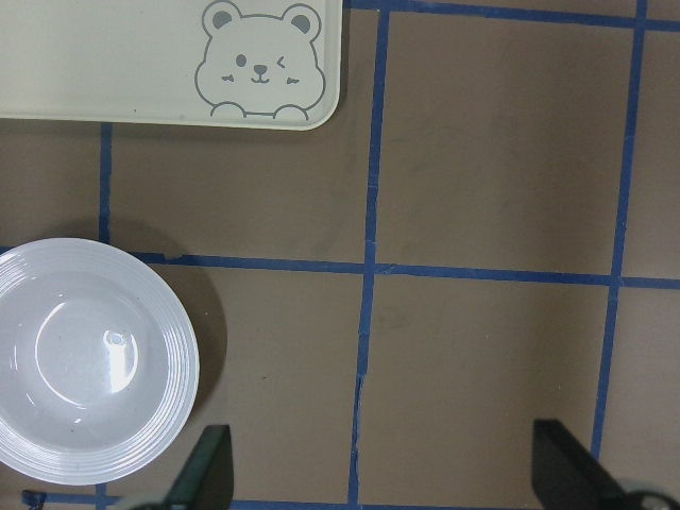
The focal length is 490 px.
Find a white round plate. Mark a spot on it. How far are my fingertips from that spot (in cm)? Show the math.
Where the fingertips would meet: at (378, 432), depth ≈ 16.0 cm
White round plate: at (91, 362), depth ≈ 45.9 cm
Ahead = object depth - fingertip depth = 45.9 - 16.0 = 29.9 cm
Right of the fingertips ≈ -24.5 cm
Down from the fingertips ≈ 4.3 cm
Total distance = sqrt(ahead^2 + right^2 + down^2) = sqrt(29.9^2 + (-24.5)^2 + 4.3^2) = 38.9 cm
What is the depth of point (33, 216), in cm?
45.2
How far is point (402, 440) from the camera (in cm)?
48.3
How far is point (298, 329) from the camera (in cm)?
46.9
